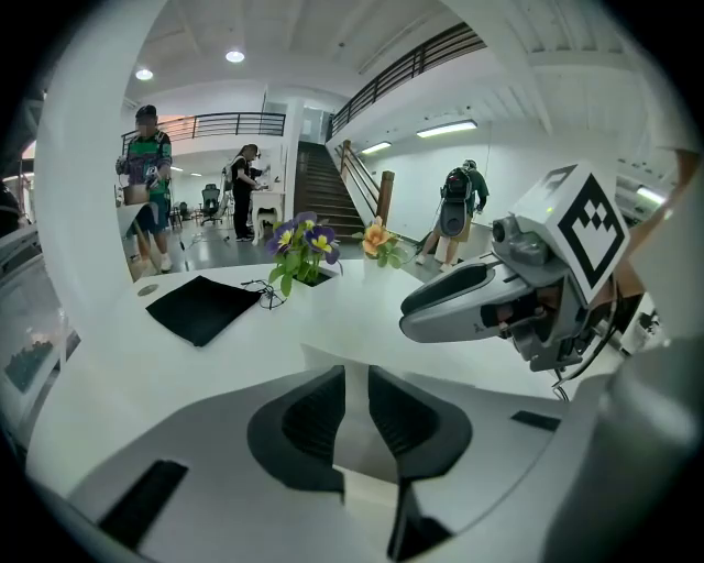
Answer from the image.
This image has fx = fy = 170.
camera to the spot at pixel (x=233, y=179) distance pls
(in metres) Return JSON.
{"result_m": 1.84}
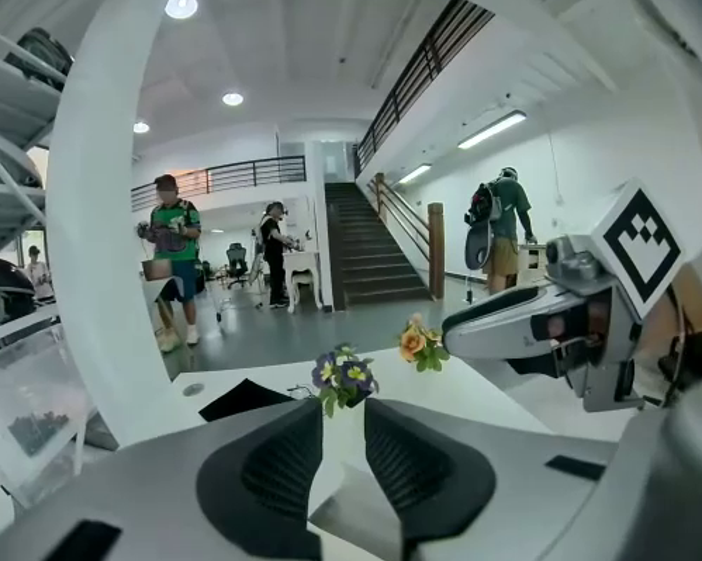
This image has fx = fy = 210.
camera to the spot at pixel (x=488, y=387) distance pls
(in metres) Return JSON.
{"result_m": 0.40}
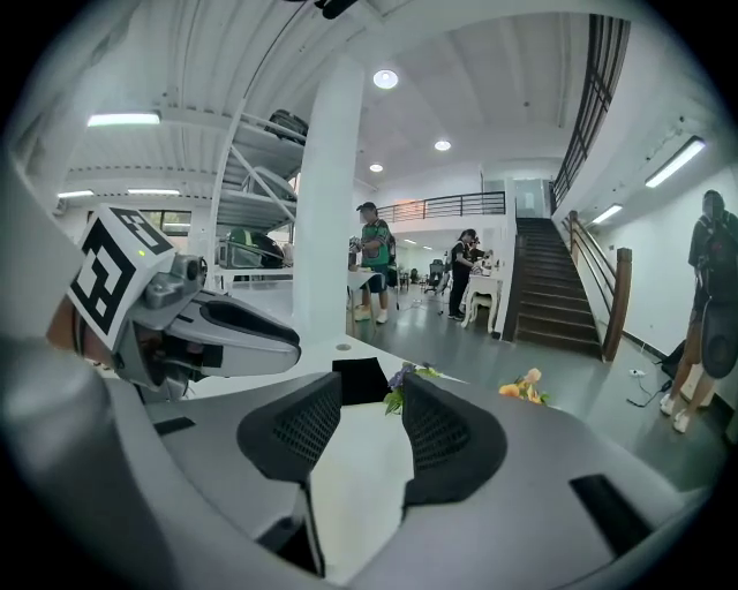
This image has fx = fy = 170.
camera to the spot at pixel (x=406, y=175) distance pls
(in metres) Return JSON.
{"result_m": 5.97}
